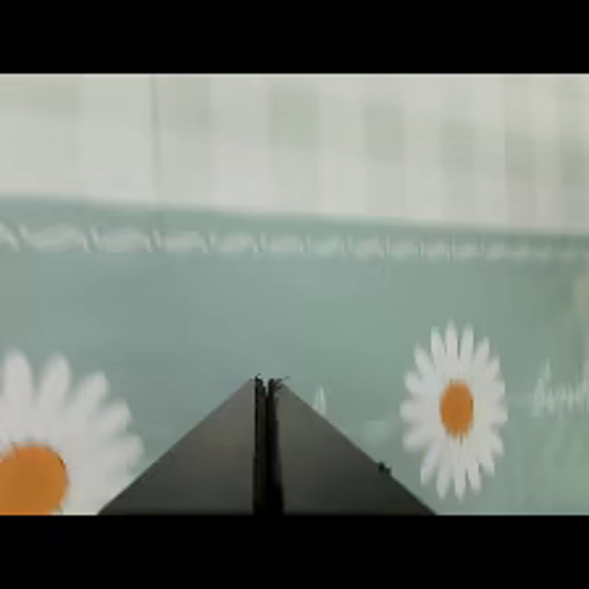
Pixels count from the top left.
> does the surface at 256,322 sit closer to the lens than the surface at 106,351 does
no
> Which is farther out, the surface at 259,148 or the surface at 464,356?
In terms of distance to the camera, between the surface at 259,148 and the surface at 464,356 the larger belongs to the surface at 464,356.
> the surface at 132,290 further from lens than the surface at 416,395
no
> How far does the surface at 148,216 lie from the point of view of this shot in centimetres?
From where the picture was taken, the surface at 148,216 is about 34.3 cm away.
